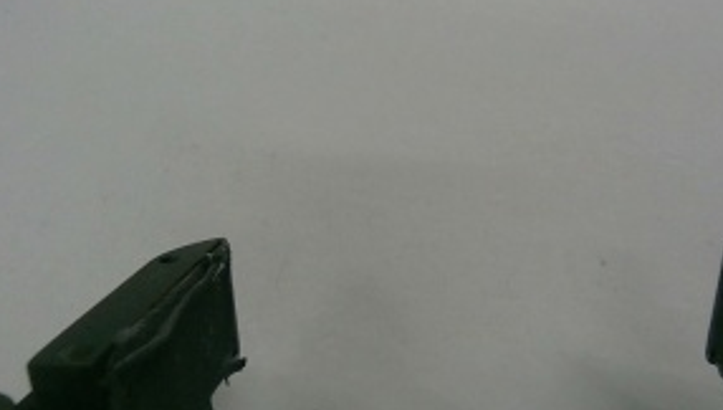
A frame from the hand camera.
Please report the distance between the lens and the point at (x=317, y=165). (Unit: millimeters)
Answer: About 156 millimeters.
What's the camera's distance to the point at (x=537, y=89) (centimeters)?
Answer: About 16.6 centimeters.
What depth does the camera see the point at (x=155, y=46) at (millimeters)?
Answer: About 193 millimeters.
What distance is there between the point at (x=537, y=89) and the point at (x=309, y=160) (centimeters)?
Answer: About 7.3 centimeters.
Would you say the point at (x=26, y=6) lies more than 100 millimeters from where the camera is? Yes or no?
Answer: Yes.
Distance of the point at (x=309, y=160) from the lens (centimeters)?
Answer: About 15.8 centimeters.
